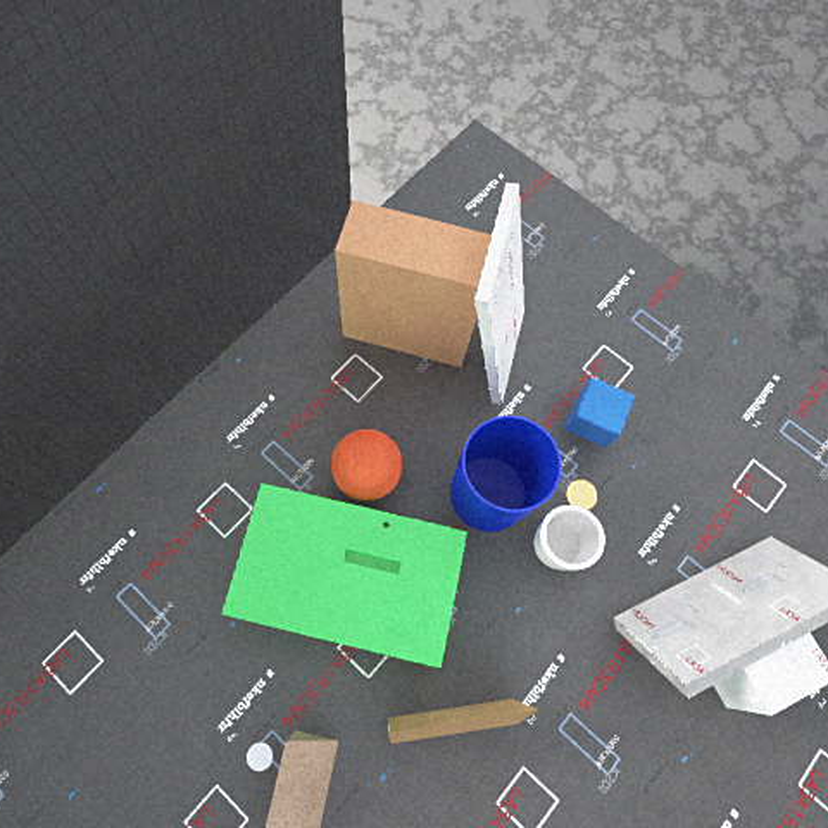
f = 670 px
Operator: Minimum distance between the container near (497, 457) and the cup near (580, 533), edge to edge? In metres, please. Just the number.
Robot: 0.012
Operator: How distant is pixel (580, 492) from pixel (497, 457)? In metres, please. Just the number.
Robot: 0.074
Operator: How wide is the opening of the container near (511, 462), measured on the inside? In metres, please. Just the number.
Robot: 0.065
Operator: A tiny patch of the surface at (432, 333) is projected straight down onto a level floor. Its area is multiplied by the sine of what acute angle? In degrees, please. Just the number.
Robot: 0
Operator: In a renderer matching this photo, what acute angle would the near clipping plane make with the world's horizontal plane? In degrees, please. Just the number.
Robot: 19
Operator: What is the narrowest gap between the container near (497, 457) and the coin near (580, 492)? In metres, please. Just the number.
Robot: 0.033
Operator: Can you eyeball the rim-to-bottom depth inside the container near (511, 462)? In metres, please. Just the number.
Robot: 0.098
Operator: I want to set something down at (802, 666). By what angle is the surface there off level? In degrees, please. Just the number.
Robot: 0
